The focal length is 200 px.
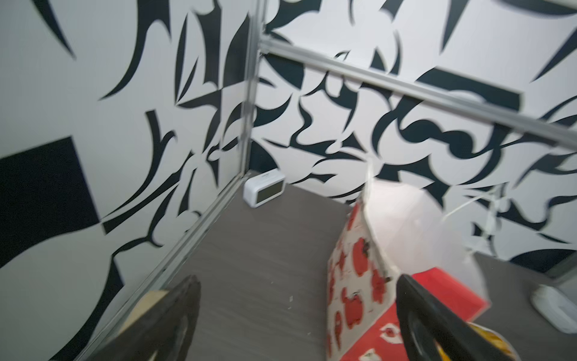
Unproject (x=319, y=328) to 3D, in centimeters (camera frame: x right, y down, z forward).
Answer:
(4.7, 28.9, 40.0)

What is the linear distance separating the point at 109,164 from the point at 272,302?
0.36 meters

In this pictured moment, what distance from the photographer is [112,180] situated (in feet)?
0.98

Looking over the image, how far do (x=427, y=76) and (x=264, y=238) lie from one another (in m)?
0.59

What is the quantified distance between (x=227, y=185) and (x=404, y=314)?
70.7 cm

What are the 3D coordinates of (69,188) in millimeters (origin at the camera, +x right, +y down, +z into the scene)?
(-280, 19, 249)

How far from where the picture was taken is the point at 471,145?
23.74 inches

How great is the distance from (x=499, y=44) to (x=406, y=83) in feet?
0.69

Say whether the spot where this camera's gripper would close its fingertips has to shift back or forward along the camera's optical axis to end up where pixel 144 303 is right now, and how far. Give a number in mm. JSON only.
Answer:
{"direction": "back", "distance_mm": 25}

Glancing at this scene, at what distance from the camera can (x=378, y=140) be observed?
652mm

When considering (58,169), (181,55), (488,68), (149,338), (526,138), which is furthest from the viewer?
(526,138)

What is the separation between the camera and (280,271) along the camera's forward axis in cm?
47.3

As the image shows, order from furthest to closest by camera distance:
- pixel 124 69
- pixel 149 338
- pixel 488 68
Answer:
1. pixel 488 68
2. pixel 124 69
3. pixel 149 338

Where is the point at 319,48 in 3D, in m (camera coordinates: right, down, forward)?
(0.064, -0.320, 0.556)

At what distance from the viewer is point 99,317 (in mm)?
352

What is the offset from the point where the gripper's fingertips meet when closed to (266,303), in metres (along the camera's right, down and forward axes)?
(-0.060, 0.200, 0.317)

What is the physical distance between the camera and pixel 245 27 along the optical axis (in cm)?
50.9

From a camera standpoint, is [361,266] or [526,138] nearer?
[361,266]

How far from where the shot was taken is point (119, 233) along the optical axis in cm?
34.1

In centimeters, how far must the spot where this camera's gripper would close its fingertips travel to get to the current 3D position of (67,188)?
31.9

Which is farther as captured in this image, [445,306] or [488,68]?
[488,68]

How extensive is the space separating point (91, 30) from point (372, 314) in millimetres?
463

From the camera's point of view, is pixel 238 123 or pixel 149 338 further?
pixel 238 123

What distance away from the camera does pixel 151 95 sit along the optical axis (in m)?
0.32

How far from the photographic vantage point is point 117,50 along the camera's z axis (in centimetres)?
25.3

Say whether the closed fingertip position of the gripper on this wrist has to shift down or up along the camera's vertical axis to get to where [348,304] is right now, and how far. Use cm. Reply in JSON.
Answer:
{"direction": "down", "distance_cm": 15.5}

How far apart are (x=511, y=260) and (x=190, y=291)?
1.09m
